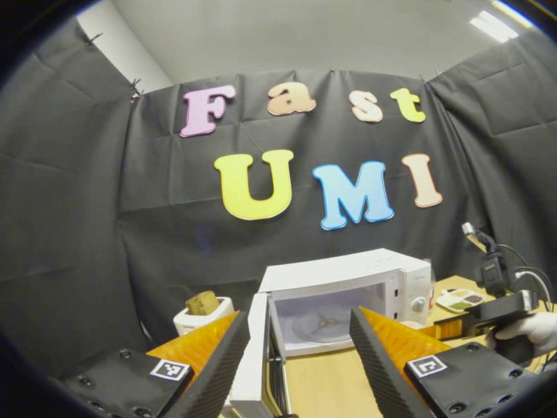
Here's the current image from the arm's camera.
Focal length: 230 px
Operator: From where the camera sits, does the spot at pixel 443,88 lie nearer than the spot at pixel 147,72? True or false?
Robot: true
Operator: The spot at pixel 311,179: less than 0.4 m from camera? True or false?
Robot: false
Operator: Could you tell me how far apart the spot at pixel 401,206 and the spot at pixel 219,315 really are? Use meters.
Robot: 0.959 m
